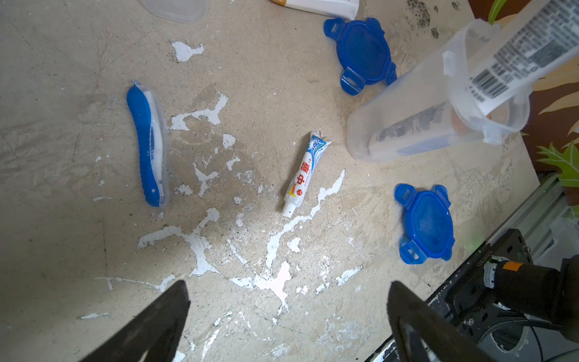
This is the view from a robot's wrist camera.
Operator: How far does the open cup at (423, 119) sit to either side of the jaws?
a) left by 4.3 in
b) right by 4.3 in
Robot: b
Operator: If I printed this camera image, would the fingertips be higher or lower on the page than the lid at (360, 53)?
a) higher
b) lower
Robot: b
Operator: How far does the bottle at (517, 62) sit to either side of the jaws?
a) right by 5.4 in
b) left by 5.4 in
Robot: a
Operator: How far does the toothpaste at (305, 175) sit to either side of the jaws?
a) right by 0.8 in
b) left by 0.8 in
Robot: a
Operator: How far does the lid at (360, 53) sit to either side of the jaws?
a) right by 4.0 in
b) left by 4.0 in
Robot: a
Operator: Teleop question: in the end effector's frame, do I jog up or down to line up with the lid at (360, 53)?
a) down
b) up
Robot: b
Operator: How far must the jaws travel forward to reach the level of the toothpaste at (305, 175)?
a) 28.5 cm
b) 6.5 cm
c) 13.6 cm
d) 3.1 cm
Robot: c
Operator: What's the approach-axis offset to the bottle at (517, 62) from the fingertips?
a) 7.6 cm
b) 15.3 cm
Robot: a
